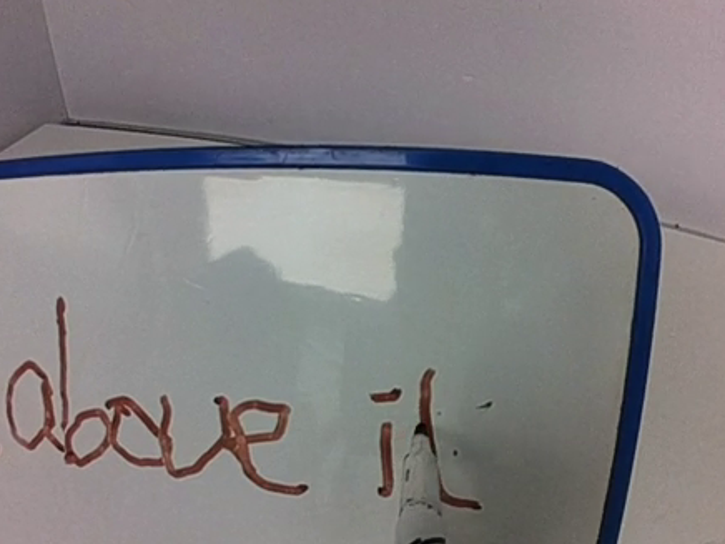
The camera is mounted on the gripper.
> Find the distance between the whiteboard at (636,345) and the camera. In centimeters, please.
About 13.2cm
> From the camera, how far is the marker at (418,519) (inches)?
About 4.2in
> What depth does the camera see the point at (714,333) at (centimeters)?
About 35.6cm
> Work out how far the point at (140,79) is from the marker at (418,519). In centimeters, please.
About 74.4cm
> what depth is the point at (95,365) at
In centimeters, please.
About 15.4cm
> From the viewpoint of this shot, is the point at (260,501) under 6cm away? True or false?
False
